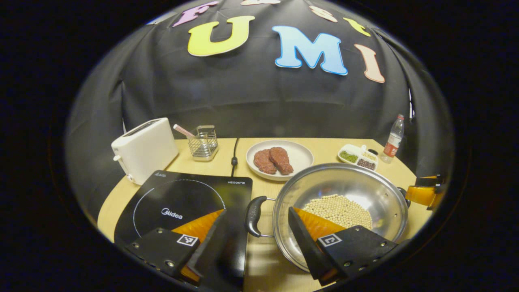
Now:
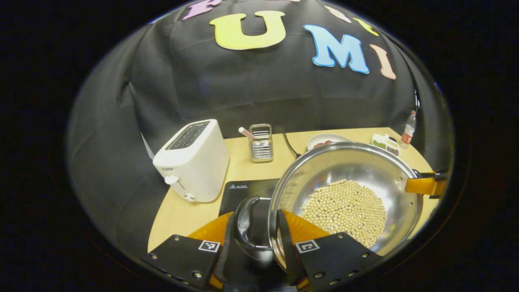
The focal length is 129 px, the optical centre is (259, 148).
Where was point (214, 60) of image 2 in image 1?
[183, 66]
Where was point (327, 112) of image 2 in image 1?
[291, 118]
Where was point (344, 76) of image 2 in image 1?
[314, 79]
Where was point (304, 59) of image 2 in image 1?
[267, 61]
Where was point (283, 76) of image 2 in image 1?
[241, 80]
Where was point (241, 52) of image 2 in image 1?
[206, 58]
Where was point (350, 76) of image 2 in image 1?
[321, 79]
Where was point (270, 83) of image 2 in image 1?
[228, 87]
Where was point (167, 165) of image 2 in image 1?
[115, 146]
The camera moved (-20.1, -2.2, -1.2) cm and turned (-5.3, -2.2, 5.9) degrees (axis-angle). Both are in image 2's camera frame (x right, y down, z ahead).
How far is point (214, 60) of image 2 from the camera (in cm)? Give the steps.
Match in image 1: (183, 66)
Lens distortion: too large to triangulate
Depth by eye ≈ 40.3 cm
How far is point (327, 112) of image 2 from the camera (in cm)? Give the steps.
Match in image 1: (291, 118)
Lens distortion: too large to triangulate
Depth by eye ≈ 59.2 cm
